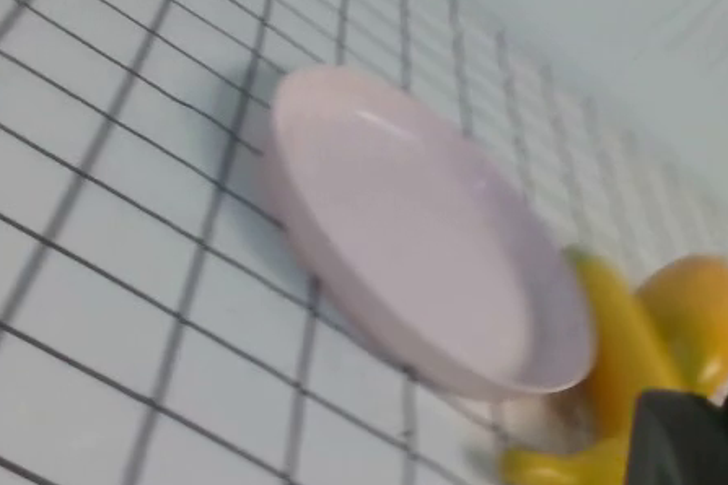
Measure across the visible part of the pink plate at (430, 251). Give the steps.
Actual size: about 17.4 cm
Edge pixels: (275, 95), (567, 386)
Apparent size = sqrt((567 - 275)^2 + (386 - 95)^2) = 412 px
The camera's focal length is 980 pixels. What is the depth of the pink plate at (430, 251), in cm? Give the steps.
Depth = focal length * actual size / apparent size = 980 * 17.4 / 412 = 41.4 cm
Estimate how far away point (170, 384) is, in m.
0.293
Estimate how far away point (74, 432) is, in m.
0.259
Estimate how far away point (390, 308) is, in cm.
35.8
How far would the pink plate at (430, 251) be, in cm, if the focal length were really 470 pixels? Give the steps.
Depth = focal length * actual size / apparent size = 470 * 17.4 / 412 = 19.8 cm
